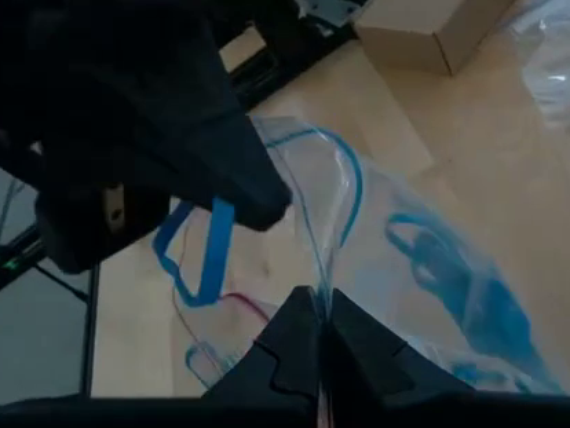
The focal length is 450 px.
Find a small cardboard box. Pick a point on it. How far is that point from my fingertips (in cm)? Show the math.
Where the fingertips would meet: pixel (314, 309), depth ≈ 10.9 cm
Small cardboard box: pixel (424, 22), depth ≈ 38.2 cm
Ahead = object depth - fingertip depth = 38.2 - 10.9 = 27.3 cm
Right of the fingertips ≈ 12.1 cm
Down from the fingertips ≈ -19.9 cm
Distance = √(ahead² + right² + down²) = √(27.3² + 12.1² + (-19.9)²) = 35.9 cm
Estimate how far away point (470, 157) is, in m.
0.35
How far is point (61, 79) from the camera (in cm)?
12.5
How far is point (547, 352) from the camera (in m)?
0.26
